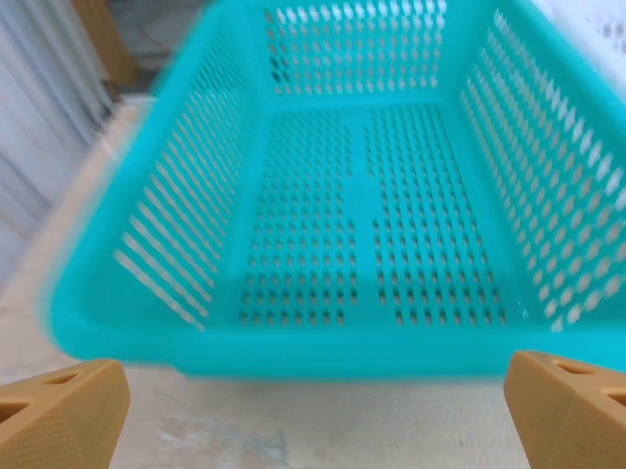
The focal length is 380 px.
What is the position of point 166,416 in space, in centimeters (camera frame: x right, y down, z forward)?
(-8.1, 10.5, 21.6)

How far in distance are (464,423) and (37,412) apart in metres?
0.20

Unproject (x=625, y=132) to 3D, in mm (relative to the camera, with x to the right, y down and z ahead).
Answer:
(151, -48, 180)

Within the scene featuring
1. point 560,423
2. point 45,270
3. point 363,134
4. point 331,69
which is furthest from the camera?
point 331,69

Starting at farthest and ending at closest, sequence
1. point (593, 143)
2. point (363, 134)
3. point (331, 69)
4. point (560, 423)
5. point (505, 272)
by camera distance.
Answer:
point (331, 69) > point (363, 134) > point (505, 272) > point (593, 143) > point (560, 423)

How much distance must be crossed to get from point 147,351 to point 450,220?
0.23 metres

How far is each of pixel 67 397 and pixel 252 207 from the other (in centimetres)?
23.9

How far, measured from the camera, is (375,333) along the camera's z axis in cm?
12.3

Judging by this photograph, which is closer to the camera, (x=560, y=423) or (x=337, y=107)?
(x=560, y=423)

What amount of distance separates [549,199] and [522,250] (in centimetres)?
3.6

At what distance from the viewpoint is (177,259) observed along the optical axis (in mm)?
216

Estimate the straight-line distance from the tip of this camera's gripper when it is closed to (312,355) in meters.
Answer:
0.03

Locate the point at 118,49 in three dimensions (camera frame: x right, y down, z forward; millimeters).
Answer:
(-1007, -968, 1998)

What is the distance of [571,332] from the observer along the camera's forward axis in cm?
11.8

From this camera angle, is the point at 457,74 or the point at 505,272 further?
the point at 457,74

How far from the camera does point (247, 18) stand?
34.7 cm

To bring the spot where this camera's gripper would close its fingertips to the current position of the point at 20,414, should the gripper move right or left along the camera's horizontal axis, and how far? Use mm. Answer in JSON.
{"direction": "left", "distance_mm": 52}

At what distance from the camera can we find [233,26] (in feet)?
1.12

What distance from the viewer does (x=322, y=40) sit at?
0.37m

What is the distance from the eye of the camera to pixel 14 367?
0.797 ft

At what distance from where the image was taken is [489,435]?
19.5cm

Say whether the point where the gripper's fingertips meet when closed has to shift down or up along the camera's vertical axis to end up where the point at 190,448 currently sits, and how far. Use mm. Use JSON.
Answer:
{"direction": "down", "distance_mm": 83}

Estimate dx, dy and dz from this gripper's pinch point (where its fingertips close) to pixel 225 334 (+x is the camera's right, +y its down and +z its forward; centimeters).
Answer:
(-2.9, 0.0, 3.3)

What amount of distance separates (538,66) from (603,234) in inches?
5.05

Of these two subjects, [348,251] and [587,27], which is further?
[587,27]

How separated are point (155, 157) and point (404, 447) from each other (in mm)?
205

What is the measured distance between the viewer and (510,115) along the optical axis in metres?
0.28
